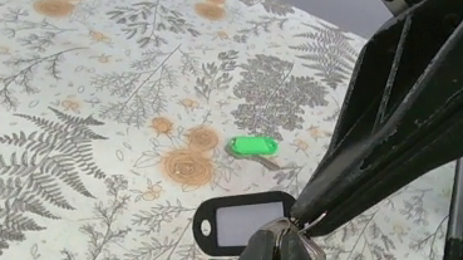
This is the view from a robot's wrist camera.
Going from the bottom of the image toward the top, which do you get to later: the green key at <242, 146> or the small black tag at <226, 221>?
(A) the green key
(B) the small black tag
(A) the green key
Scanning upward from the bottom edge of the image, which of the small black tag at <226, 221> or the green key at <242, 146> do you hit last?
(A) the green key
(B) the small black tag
(A) the green key
